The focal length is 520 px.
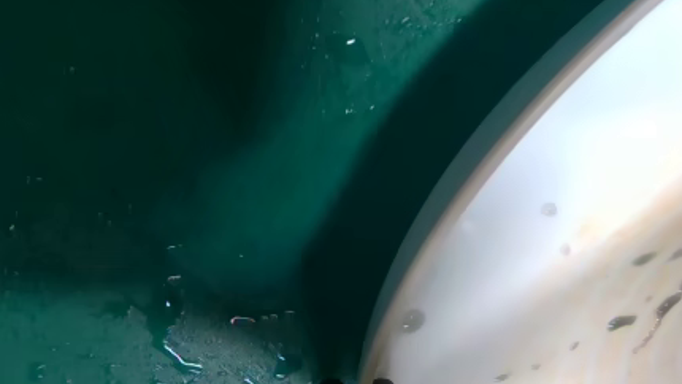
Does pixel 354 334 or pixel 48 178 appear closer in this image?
pixel 48 178

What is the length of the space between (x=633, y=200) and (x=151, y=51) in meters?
0.078

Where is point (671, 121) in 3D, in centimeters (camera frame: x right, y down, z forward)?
(5.2, -1.1, 8.0)

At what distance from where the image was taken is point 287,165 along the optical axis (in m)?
0.077

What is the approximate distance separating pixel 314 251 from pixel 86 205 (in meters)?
0.034

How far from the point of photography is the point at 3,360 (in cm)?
8.3

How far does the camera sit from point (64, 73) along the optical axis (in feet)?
0.217

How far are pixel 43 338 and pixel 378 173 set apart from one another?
0.196ft

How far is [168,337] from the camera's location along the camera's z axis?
0.086 m

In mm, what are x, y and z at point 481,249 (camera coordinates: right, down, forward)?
(23, 10, 84)

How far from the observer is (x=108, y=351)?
8.5 cm

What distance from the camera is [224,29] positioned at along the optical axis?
67 mm

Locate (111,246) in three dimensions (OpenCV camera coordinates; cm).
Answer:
(-3.4, 0.8, 7.7)

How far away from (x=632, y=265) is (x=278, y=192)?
0.065 meters

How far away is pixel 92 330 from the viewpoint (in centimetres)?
8.3

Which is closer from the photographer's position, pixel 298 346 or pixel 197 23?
pixel 197 23

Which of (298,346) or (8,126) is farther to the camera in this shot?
(298,346)

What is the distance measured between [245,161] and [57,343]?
44 millimetres

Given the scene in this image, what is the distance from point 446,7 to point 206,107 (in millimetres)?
35

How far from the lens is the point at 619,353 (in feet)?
0.333

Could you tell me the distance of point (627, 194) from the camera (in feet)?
0.277
